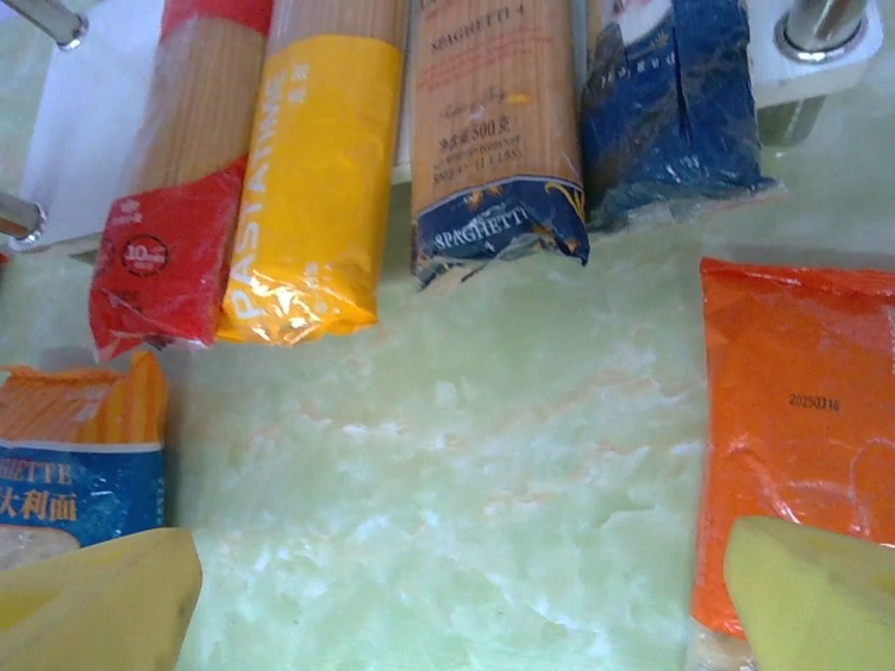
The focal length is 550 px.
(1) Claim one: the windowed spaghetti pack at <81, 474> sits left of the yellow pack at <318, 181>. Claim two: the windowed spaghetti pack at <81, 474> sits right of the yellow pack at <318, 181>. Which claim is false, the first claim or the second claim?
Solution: the second claim
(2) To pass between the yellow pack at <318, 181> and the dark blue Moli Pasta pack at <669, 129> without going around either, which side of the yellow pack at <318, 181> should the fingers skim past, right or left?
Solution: right
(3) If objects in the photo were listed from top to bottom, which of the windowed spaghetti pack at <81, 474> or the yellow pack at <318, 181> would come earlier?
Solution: the yellow pack
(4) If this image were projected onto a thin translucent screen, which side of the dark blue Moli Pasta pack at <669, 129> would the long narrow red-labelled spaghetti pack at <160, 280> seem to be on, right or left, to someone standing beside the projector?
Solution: left
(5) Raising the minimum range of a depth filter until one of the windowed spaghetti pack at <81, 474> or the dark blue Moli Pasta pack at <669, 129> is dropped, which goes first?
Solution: the dark blue Moli Pasta pack
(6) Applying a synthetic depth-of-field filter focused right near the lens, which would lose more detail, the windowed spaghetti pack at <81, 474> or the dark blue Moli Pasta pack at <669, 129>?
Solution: the windowed spaghetti pack
